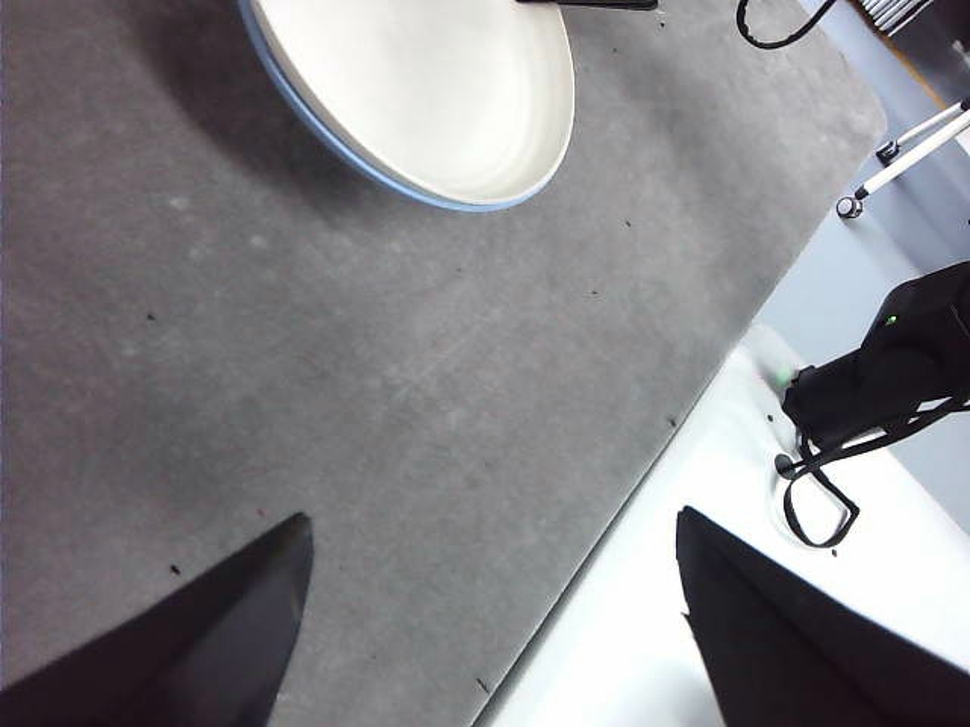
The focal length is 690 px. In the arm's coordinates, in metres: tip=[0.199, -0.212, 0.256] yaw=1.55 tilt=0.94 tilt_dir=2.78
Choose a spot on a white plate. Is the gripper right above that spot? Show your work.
White plate: at (426, 91)
Spot straight below the gripper: (284, 662)
Offset right in the image ≈ 0.023 m
Offset up in the image ≈ 0.290 m
Image right, in the arm's axes = (cos(yaw), sin(yaw)) = (cos(1.55), sin(1.55)) = (0.021, 1.000)
Image up, in the arm's axes = (-sin(yaw), cos(yaw)) = (-1.000, 0.021)
Move = offset right × image right + offset up × image up = 0.023 × (0.021, 1.000) + 0.290 × (-1.000, 0.021) = (-0.290, 0.029) m
Target = tip + move = (0.199, -0.212) + (-0.290, 0.029) = (-0.091, -0.183) m
Length of the move = √((-0.290)² + 0.029²) = 0.291 m
Lined up (within 0.02 m)? 0.291 ≥ 0.02, so no
